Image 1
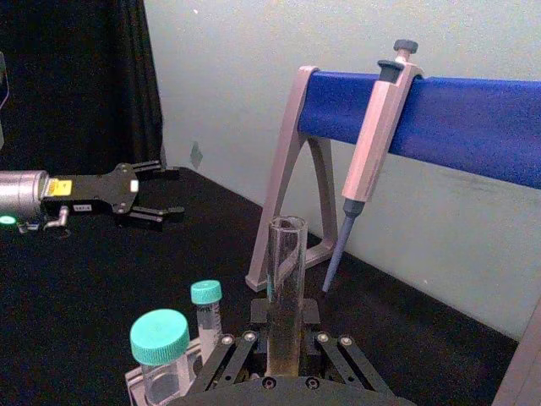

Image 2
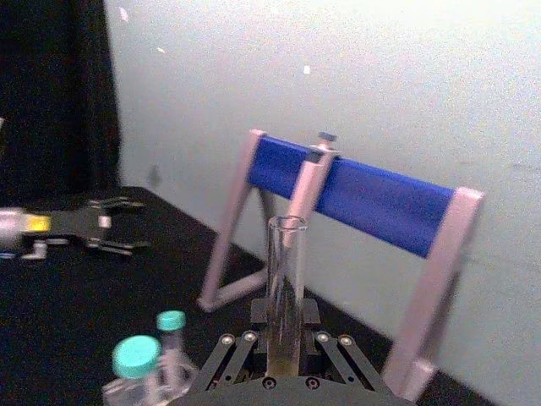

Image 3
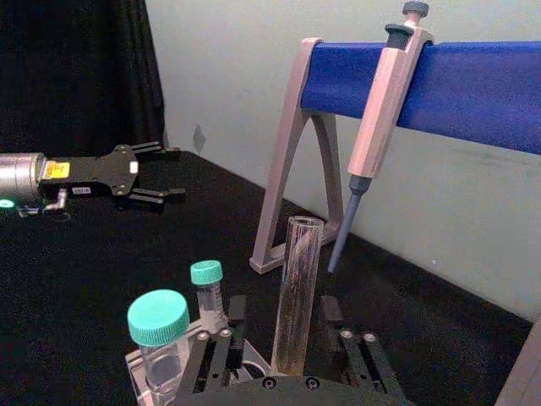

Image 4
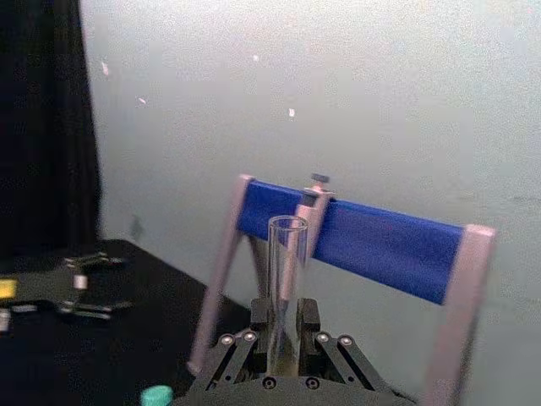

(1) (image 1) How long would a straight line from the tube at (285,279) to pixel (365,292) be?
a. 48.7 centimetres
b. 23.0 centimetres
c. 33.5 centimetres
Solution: c
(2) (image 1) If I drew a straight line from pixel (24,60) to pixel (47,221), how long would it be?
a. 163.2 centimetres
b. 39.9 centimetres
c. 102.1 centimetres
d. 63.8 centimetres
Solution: d
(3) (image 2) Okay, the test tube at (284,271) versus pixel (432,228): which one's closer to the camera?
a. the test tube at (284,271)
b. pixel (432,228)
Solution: a
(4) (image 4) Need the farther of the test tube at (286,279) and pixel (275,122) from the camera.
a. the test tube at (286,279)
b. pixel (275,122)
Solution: b
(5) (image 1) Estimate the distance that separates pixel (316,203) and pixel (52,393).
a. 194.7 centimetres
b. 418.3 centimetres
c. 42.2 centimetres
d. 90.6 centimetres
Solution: c
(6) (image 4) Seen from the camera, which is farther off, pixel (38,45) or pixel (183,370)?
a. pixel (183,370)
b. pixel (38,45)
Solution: b
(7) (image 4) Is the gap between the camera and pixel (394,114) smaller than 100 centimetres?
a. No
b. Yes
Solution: b
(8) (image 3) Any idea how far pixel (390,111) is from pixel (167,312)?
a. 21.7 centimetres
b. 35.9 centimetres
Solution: a
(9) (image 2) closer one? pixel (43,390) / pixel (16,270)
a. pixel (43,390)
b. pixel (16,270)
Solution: a
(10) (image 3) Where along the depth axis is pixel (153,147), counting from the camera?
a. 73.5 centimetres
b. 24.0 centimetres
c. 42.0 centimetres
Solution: c
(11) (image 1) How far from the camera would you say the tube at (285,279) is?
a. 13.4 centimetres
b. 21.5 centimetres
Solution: a
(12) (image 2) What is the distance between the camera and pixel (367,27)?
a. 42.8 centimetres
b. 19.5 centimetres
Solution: a
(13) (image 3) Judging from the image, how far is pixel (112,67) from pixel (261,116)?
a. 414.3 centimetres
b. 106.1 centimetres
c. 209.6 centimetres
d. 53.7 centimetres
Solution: d
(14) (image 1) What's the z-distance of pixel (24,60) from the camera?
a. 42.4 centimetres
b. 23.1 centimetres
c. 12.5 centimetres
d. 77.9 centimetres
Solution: d
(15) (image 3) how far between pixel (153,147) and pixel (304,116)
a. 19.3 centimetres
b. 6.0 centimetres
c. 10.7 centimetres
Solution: a
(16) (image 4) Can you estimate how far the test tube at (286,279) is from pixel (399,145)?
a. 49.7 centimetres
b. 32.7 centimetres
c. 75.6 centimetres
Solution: b
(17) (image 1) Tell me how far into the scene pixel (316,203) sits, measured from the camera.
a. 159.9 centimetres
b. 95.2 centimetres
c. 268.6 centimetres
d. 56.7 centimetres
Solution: d
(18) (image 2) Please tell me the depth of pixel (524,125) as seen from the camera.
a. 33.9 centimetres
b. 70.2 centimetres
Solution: a
